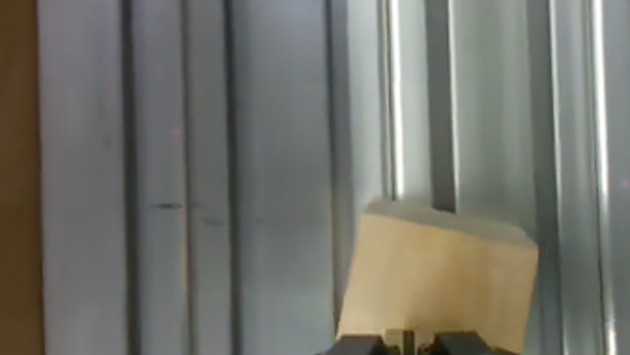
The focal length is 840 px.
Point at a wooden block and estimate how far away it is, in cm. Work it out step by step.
Location: (442, 279)
Opposite edges: (351, 266), (532, 296)
Apparent span = sqrt((532 - 351)**2 + (296 - 266)**2) = 183 px
Actual span ~ 5.8 cm
Depth = focal length * actual span / apparent span = 840 * 5.8 / 183 = 26.6 cm
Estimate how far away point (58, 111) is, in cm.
32.8
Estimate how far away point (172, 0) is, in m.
0.330
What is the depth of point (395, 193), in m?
0.328
